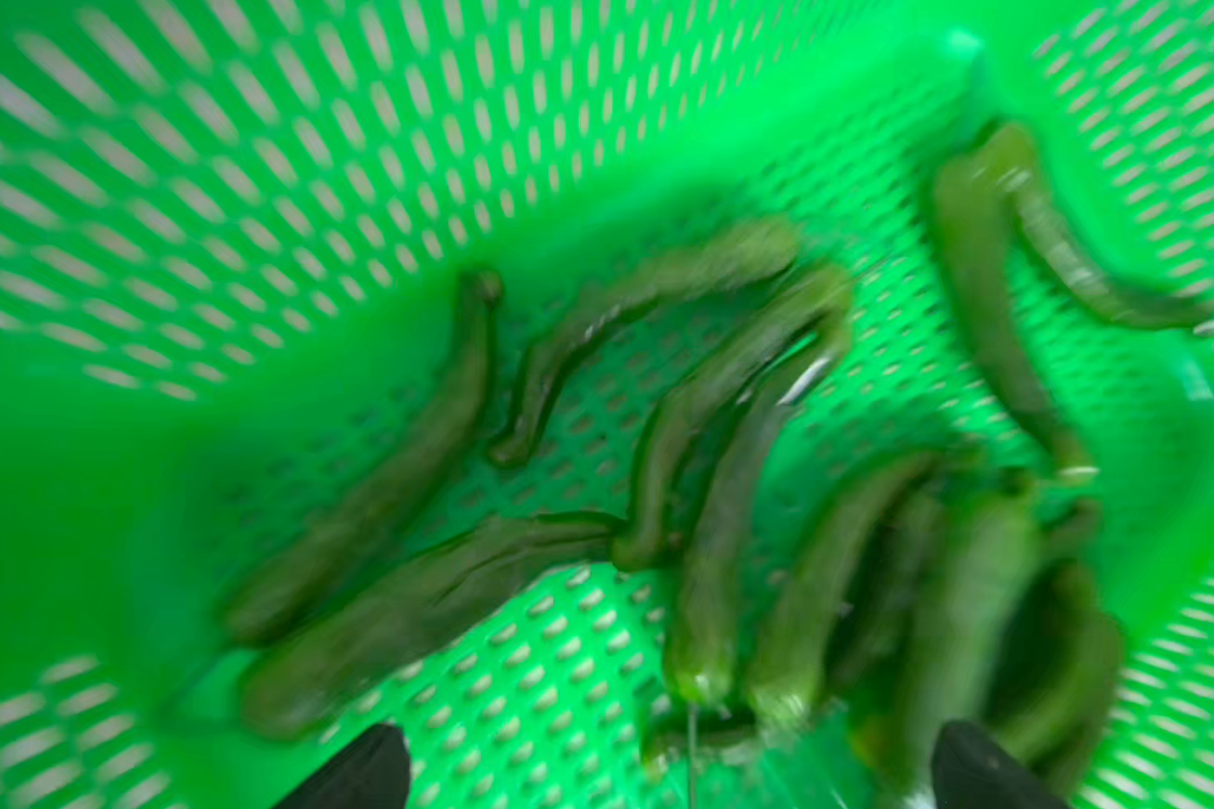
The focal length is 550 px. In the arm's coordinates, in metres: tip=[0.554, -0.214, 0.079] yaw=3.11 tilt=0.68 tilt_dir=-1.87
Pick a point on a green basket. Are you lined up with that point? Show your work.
Green basket: at (196, 168)
Spot straight below the gripper: (617, 677)
Error right in the image ≈ -0.084 m
Error up in the image ≈ 0.094 m
Image right, in the arm's axes = (cos(yaw), sin(yaw)) = (cos(3.11), sin(3.11)) = (-1.000, 0.032)
Image up, in the arm's axes = (-sin(yaw), cos(yaw)) = (-0.032, -1.000)
Move = error right × image right + error up × image up = -0.084 × (-1.000, 0.032) + 0.094 × (-0.032, -1.000) = (0.081, -0.097) m
Goal = tip + move = (0.554, -0.214) + (0.081, -0.097) = (0.635, -0.311) m
Length of the move = √(0.081² + (-0.097)²) = 0.126 m
Lined up (within 0.02 m)? 0.126 ≥ 0.02, so no
